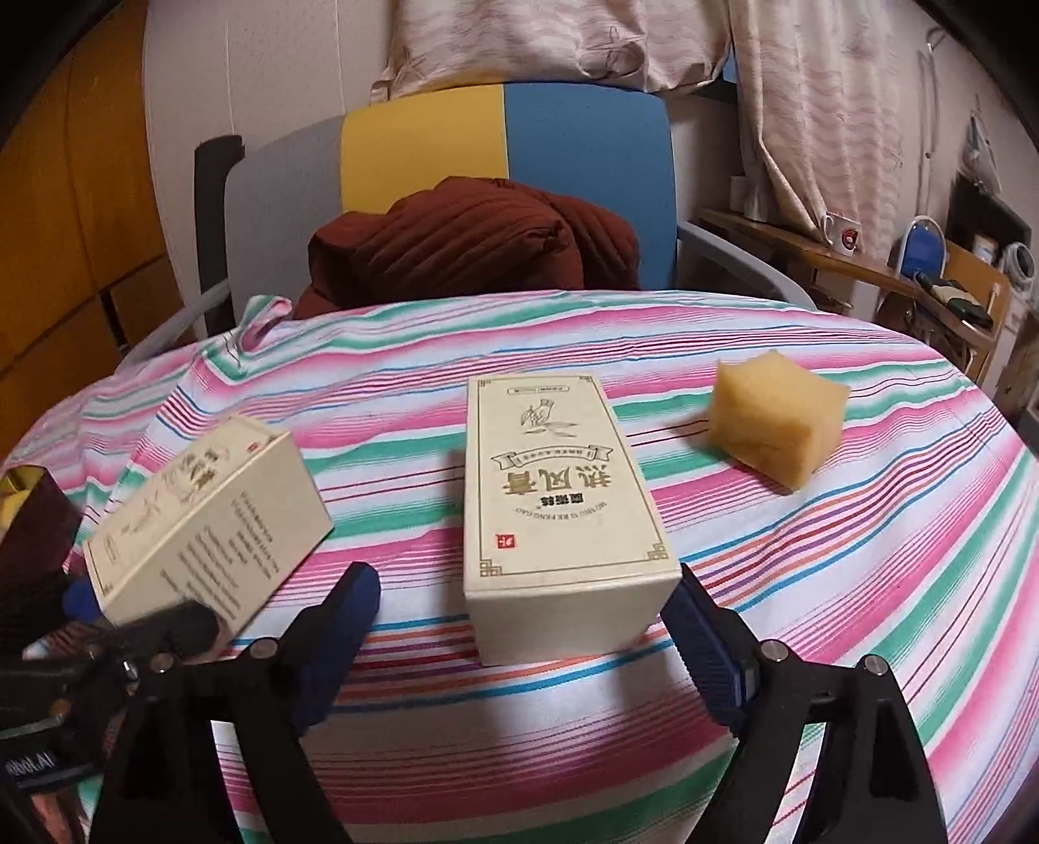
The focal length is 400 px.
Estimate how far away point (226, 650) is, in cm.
10.8
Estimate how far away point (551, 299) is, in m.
0.32
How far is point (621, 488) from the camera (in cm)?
10.6
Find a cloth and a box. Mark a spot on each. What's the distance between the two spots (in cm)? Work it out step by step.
Cloth: pixel (467, 235), depth ≈ 43.3 cm
Box: pixel (571, 567), depth ≈ 8.8 cm
Offset across the image ≈ 30.1 cm
Depth offset = 43.3 − 8.8 = 34.5 cm
Straight-line distance = √(offset across the image² + depth offset²) = √(30.1² + 34.5²) = 45.8 cm
